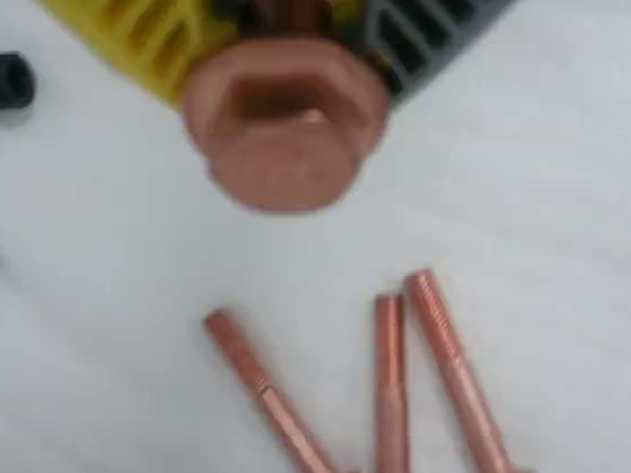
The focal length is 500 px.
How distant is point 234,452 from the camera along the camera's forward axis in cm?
27.4

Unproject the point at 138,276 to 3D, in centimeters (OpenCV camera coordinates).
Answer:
(-9.9, 2.3, 28.1)

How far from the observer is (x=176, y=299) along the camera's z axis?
280mm

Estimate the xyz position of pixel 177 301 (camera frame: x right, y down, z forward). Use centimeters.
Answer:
(-7.7, 3.6, 28.0)

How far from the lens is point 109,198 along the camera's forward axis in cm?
28.4

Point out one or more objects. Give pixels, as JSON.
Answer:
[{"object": "copper-coloured metal bolt", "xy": [286, 124]}, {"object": "white paper sheet", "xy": [574, 196]}]

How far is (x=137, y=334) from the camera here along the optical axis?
278mm

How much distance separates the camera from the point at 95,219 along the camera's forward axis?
0.28 meters

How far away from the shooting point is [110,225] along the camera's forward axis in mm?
283

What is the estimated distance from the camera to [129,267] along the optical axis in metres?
0.28

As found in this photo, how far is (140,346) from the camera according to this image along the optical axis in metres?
0.28
